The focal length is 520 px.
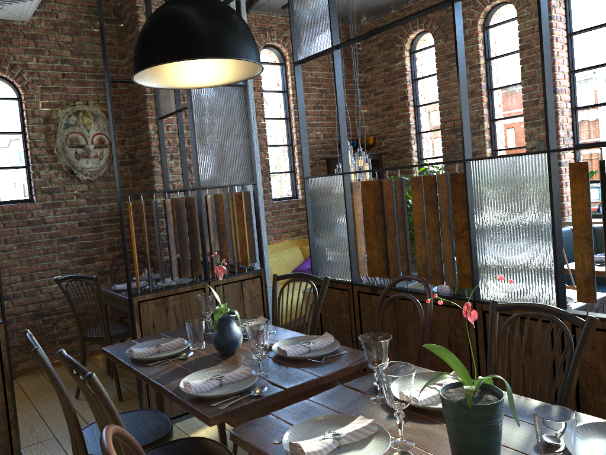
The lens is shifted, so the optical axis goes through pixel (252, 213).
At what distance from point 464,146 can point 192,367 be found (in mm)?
1423

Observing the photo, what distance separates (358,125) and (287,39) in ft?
4.64

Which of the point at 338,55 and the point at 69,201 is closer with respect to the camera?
the point at 338,55

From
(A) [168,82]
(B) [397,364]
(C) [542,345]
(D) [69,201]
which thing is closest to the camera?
(B) [397,364]

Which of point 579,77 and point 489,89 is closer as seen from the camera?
point 579,77

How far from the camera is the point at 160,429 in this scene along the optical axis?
212 cm

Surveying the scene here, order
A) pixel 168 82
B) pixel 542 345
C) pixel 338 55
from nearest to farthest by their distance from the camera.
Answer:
pixel 542 345
pixel 168 82
pixel 338 55

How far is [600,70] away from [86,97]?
460 cm

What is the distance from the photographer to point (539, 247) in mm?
1987

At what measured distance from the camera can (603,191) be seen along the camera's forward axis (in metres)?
1.75

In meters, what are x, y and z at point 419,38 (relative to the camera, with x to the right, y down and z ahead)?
(1.90, -2.02, 6.00)

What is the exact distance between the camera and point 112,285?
414cm

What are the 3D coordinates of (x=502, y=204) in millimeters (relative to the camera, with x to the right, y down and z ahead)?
(998, -40, 2089)

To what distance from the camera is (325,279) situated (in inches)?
104

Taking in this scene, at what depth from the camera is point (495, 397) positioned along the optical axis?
3.84 ft

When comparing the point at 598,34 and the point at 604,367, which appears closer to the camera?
the point at 604,367

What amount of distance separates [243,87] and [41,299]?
2527 millimetres

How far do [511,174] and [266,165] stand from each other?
3.84 meters

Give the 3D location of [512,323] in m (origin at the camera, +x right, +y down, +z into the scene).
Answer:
(1.04, 0.44, 2.08)

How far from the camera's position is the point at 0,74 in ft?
14.2

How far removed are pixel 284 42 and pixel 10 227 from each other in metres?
3.52

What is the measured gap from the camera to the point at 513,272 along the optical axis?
2081mm

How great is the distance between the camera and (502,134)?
5.31m
